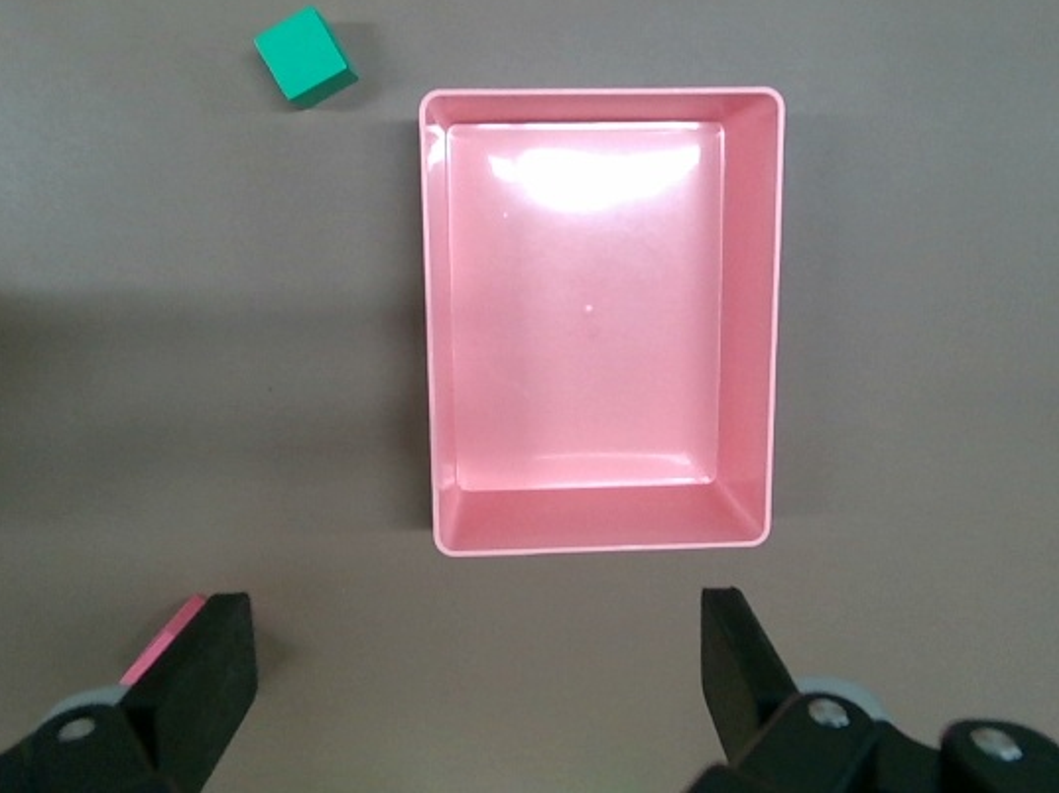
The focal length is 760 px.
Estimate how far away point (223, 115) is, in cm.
58.4
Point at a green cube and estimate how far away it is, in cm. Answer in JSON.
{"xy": [308, 63], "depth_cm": 53.5}
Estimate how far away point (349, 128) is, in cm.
59.0
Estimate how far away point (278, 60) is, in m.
0.533
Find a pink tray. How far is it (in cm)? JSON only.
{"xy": [605, 223], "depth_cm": 60.7}
